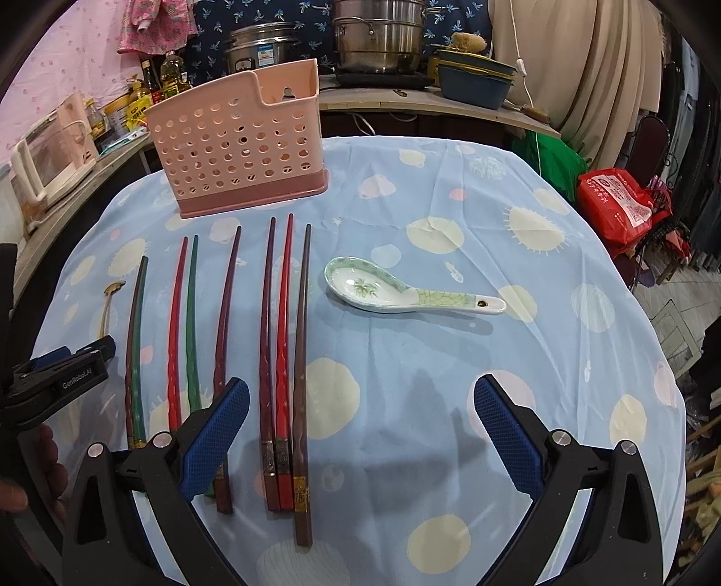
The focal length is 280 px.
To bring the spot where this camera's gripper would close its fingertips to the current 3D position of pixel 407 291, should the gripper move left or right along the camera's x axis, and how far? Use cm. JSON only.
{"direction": "right", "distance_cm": 3.0}

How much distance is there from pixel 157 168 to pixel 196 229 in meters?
0.609

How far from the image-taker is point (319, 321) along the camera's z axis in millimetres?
181

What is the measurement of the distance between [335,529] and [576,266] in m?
0.272

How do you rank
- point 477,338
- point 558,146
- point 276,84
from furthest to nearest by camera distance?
point 558,146 → point 276,84 → point 477,338

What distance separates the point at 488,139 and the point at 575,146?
2.115 ft

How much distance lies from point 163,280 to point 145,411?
4.95 inches

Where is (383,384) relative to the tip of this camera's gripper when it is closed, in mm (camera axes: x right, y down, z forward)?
(11, 9, 24)

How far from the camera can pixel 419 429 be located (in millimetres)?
136

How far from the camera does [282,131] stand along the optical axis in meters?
0.223

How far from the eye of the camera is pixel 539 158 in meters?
0.638

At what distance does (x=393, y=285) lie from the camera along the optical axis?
0.641ft

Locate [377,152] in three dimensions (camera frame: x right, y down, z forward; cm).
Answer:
(1.9, -19.1, 31.8)

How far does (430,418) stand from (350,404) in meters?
0.044

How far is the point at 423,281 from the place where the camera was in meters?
0.197

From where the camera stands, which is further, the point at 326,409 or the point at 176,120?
the point at 176,120

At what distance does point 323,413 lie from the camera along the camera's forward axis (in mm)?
143

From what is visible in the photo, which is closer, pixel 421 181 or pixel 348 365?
pixel 348 365

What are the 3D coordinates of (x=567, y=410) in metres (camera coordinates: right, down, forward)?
(0.129, 0.067, 0.131)

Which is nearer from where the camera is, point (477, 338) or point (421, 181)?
point (477, 338)

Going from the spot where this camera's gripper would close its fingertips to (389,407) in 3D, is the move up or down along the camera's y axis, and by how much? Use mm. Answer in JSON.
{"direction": "down", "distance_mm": 20}

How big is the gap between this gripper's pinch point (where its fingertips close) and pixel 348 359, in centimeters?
3.6

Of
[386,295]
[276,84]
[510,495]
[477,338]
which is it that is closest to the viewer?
[510,495]

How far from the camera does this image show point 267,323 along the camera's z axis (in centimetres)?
18.0

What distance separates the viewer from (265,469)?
0.122 meters

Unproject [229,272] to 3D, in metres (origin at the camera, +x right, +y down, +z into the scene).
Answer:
(-0.109, -0.025, 0.210)

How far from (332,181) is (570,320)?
0.899ft
